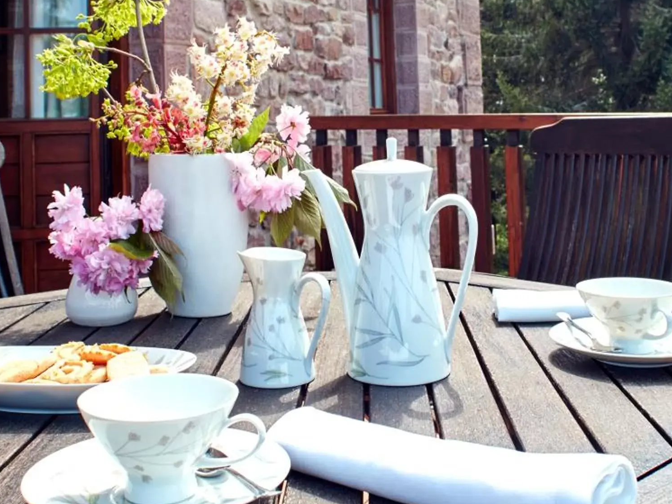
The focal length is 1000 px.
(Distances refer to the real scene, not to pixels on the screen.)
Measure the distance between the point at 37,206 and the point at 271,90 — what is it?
1.26 m

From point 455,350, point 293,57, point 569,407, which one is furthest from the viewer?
point 293,57

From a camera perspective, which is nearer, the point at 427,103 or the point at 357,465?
the point at 357,465

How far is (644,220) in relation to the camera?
77.2 inches

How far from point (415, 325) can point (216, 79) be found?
1.81 ft

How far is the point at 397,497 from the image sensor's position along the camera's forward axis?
77cm

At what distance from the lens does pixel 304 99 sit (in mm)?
5101

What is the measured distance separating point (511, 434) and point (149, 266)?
69 cm

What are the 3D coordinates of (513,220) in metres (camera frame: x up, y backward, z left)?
(0.13, -4.09, -0.73)

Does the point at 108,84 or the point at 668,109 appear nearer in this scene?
the point at 108,84

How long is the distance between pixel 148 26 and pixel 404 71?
265 centimetres

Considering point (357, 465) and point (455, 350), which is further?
point (455, 350)

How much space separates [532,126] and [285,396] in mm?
3202

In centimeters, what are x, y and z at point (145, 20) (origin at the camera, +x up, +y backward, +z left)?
(35, -154, 28)

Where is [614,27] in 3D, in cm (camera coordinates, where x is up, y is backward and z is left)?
(370, -1620, -459)

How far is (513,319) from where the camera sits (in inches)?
55.0

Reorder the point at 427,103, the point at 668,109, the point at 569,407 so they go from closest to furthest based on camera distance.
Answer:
the point at 569,407, the point at 427,103, the point at 668,109

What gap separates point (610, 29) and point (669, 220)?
15.2m

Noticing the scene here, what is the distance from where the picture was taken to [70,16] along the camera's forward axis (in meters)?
4.06

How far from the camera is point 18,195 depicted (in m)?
4.10

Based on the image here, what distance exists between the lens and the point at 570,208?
2.07 meters

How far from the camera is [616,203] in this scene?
6.63 feet

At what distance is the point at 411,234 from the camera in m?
1.07
